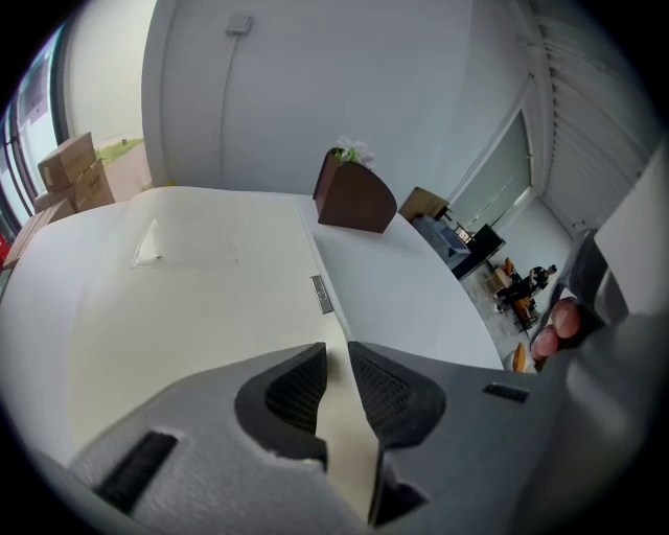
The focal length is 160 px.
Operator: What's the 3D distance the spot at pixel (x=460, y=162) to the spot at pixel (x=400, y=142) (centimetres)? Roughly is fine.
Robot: 71 cm
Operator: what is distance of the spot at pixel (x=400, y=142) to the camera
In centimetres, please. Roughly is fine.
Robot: 76 cm
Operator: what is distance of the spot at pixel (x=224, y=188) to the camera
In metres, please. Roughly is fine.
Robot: 0.66 m
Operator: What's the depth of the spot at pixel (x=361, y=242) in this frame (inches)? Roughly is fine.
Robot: 12 in
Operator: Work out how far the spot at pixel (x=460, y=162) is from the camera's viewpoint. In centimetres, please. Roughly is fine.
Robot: 97 cm
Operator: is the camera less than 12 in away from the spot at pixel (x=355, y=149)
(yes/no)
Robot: Yes
